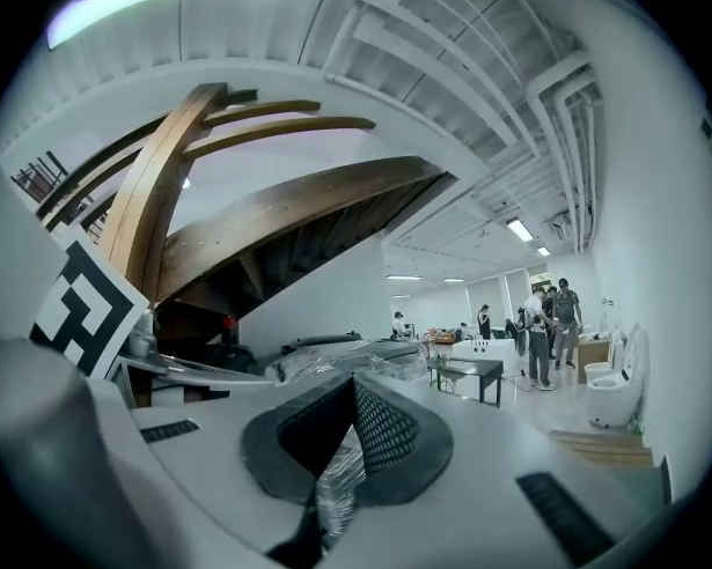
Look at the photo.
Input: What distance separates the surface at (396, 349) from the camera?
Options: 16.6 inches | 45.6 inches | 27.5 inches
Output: 27.5 inches
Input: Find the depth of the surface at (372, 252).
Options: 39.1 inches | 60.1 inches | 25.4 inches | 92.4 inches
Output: 92.4 inches
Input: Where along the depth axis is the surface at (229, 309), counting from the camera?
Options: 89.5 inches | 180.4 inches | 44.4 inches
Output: 44.4 inches
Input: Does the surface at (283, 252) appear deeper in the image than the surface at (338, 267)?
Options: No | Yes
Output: No
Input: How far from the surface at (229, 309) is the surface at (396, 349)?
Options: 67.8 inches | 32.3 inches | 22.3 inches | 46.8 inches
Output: 46.8 inches
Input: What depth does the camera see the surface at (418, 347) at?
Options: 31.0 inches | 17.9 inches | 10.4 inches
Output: 31.0 inches
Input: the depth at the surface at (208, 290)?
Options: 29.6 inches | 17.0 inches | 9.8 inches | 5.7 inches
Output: 29.6 inches
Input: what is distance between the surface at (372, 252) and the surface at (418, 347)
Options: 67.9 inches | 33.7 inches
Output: 67.9 inches
